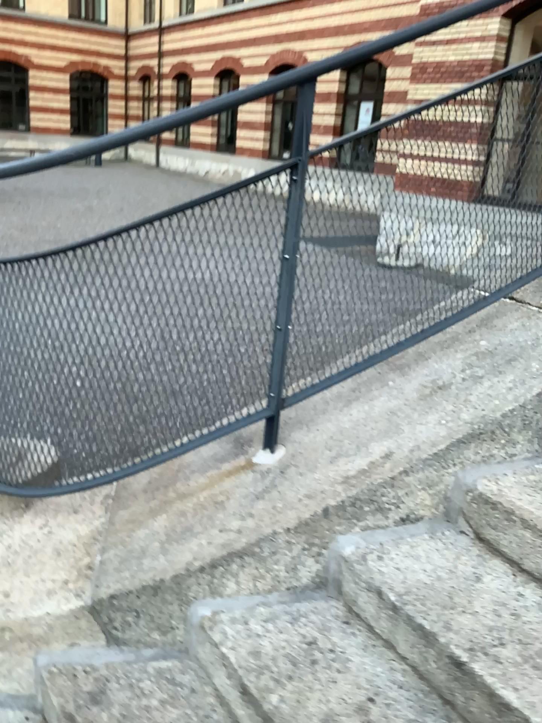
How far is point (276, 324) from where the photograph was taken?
158 centimetres

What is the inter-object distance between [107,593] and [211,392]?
1.82 ft

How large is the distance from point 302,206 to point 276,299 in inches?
9.5

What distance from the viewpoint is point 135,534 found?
1.55 m

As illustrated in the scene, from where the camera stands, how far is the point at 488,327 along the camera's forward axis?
1.88 metres

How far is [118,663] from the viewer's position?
141cm

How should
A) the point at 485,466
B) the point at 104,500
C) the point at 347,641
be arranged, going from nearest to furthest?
the point at 347,641
the point at 485,466
the point at 104,500

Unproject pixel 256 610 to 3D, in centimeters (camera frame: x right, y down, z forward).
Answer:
(-3, 61, 143)

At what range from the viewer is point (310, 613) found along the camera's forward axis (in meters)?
1.42

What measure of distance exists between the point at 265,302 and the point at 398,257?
0.38m

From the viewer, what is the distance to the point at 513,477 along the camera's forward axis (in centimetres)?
153

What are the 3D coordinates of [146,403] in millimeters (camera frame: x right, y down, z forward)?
(-328, 134, 1615)

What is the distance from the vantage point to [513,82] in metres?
1.58

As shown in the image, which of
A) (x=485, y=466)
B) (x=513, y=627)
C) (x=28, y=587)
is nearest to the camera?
(x=513, y=627)

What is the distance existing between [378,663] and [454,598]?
22 cm

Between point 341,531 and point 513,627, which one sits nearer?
point 513,627

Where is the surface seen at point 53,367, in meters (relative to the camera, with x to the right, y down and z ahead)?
(-0.57, 0.04, 1.59)

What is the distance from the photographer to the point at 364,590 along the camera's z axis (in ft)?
4.61

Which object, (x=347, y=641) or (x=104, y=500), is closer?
(x=347, y=641)

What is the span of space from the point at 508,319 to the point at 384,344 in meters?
0.45

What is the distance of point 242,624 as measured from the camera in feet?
4.56

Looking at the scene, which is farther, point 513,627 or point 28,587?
point 28,587

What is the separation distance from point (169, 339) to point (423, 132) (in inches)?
32.9
